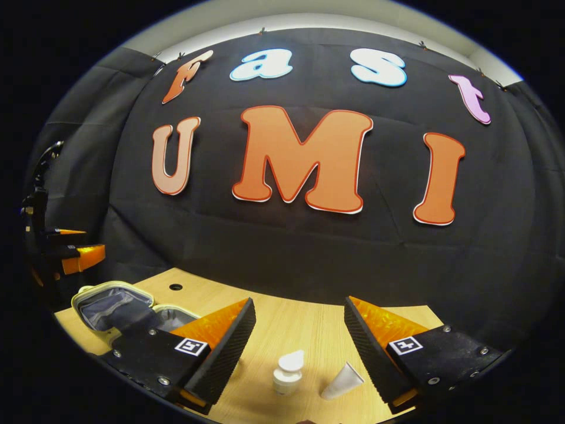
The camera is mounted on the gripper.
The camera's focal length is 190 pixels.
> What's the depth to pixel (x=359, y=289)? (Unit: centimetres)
About 48.8 centimetres
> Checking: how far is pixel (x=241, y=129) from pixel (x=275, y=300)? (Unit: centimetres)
About 60.1 centimetres
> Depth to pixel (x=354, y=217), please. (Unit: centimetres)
About 43.7 centimetres
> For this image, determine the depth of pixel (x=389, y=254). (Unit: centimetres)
About 43.6 centimetres
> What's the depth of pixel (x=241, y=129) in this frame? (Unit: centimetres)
About 46.8 centimetres
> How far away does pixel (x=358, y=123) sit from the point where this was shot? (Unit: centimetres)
About 39.1 centimetres
